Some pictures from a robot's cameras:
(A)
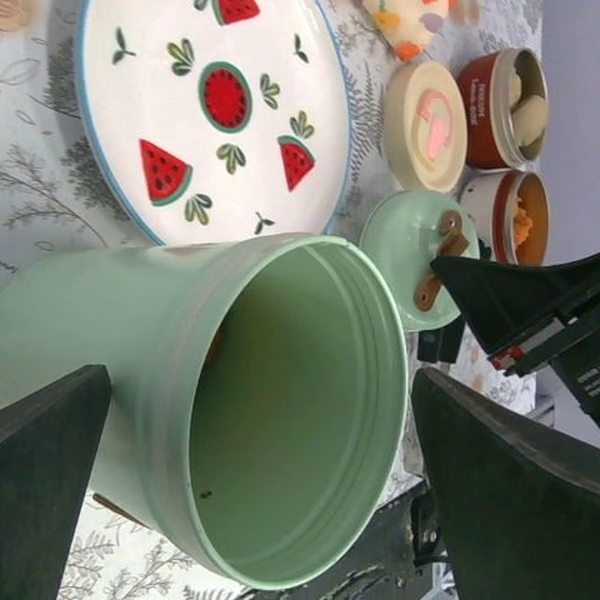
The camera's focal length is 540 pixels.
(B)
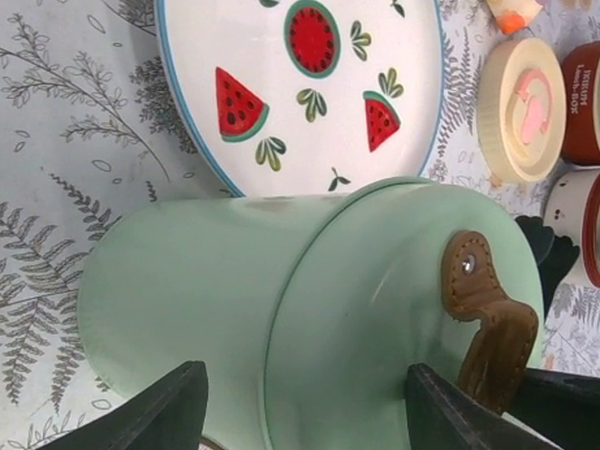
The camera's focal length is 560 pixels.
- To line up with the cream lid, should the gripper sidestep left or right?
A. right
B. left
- A
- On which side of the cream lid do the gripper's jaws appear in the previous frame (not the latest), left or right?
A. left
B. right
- A
